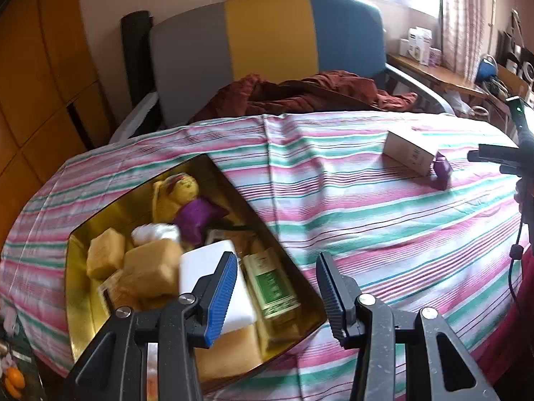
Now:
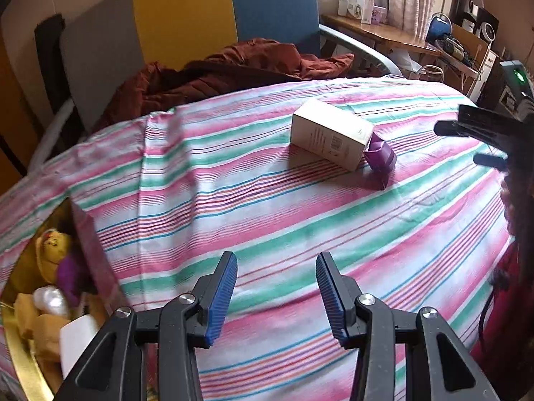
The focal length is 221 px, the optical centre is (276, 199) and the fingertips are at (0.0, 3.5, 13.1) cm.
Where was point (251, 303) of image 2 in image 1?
[368, 243]
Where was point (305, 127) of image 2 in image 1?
[395, 141]
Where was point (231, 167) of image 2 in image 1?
[344, 160]
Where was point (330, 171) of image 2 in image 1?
[410, 174]
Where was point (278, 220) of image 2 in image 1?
[381, 197]
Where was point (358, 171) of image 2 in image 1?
[427, 176]
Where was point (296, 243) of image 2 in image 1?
[394, 212]
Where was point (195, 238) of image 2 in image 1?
[326, 198]
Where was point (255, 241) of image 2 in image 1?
[368, 207]
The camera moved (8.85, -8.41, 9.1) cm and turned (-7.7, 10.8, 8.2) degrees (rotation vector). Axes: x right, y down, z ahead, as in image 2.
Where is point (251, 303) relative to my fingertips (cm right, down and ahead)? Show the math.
In image 1: (368, 243)
Lens distortion: small
Corrected for the turn = (368, 243) rotated by (7.7, -10.8, -8.2) degrees = (324, 201)
Shift in y = 201 - 303 = -102 px
Pixels from centre = 201 - 199 = 2 px
Depth = (focal length · move down - pixels from centre · move ahead) / shift = (221 · (-8.41) - 2 · 9.1) / (-102) = (-1858.61 - 18.2) / (-102) = -1876.81 / (-102) = 18.4 cm
Right of the camera ≈ -2.3 cm
Down from the camera ≈ 9.5 cm
From the fingertips = (right, down, depth) - fingertips = (-2.3, 9.5, 18.4) - (0.0, 3.5, 13.1) = (-2.3, 6.0, 5.3) cm
Would the fingertips close on that exact spot? no
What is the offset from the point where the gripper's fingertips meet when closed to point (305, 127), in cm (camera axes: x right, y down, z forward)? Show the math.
In image 1: (395, 141)
Lens distortion: too large to triangulate
Depth ≈ 26.1 cm
Right of the camera ≈ 3.6 cm
Down from the camera ≈ -8.8 cm
From the fingertips = (right, down, depth) - fingertips = (3.6, -8.8, 26.1) - (0.0, 3.5, 13.1) = (3.6, -12.3, 13.0) cm
Would the fingertips close on that exact spot? no
